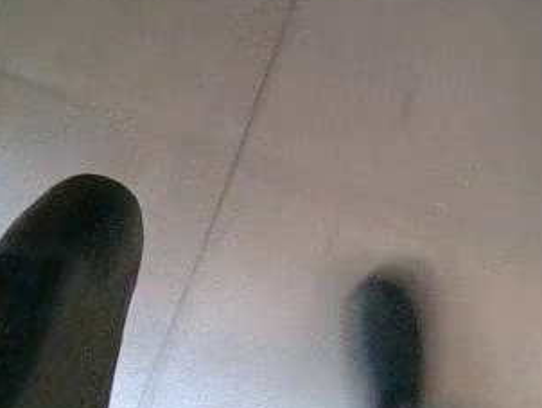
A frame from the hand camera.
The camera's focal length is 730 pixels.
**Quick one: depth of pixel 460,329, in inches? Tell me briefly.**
Depth: 25.1 in.

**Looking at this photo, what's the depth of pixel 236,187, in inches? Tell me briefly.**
That's 25.6 in.

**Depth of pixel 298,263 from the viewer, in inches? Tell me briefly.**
It's about 25.5 in away.

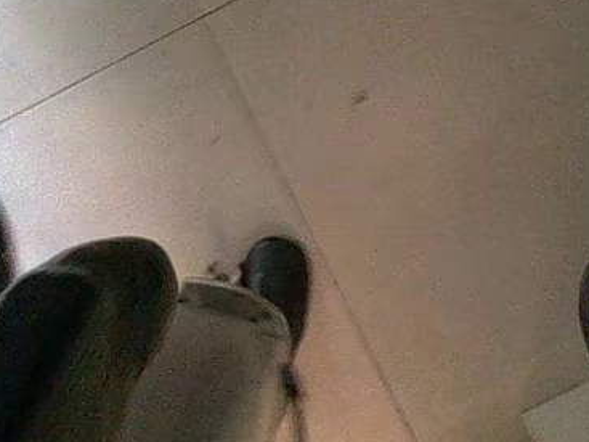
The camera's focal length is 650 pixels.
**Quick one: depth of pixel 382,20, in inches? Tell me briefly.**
Depth: 22.6 in.

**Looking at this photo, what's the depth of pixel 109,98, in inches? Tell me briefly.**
That's 23.5 in.

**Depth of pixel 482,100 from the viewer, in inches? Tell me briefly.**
It's about 23.0 in away.

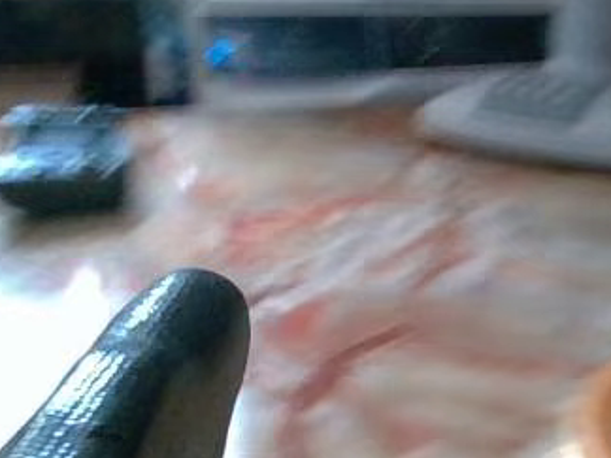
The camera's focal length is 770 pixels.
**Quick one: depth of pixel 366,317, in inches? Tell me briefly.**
Depth: 15.7 in.

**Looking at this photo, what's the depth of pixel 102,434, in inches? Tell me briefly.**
That's 2.7 in.

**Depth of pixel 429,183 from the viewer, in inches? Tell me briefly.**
It's about 23.8 in away.

